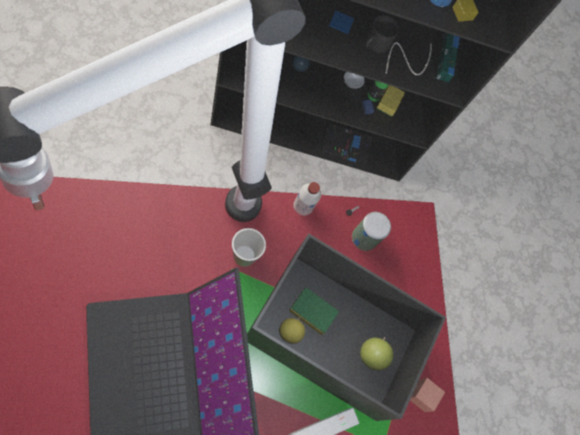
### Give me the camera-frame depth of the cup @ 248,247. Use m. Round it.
Roughly 1.5 metres from the viewpoint.

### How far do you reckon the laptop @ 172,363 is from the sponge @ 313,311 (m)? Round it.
My estimate is 0.4 metres.

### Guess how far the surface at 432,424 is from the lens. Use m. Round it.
Close to 1.4 metres.

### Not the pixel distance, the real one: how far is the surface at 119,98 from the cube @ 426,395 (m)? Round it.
~1.7 metres

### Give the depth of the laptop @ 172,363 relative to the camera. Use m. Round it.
1.3 metres or so.

